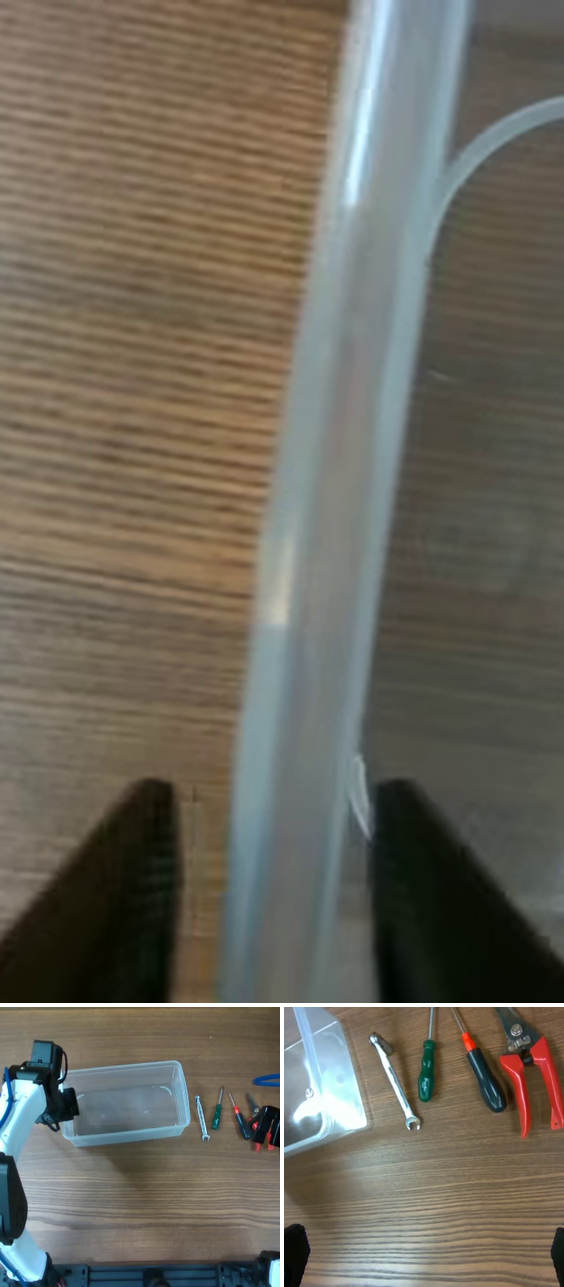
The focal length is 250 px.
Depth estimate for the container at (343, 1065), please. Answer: 33.9 centimeters.
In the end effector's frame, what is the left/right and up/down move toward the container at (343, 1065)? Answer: Left: 11.8 centimeters; up: 2.9 centimeters.
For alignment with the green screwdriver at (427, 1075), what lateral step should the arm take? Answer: Left: 0.4 centimeters.
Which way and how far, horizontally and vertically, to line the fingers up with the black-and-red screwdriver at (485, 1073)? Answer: Right: 6.1 centimeters; up: 2.8 centimeters.
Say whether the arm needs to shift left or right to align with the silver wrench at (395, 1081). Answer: Left.
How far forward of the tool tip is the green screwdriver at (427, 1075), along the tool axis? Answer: 23.8 centimeters.
